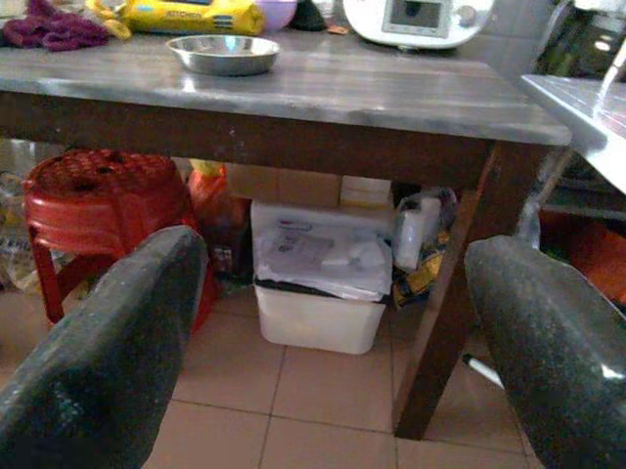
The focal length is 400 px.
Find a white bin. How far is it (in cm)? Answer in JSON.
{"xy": [300, 319], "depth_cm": 95.7}
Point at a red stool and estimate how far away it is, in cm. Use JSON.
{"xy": [94, 204], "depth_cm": 72.2}
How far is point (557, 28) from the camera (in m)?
0.844
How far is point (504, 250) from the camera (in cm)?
8.5
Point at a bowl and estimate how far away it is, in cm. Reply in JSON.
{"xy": [275, 15], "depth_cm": 83.2}
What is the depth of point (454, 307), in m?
0.606
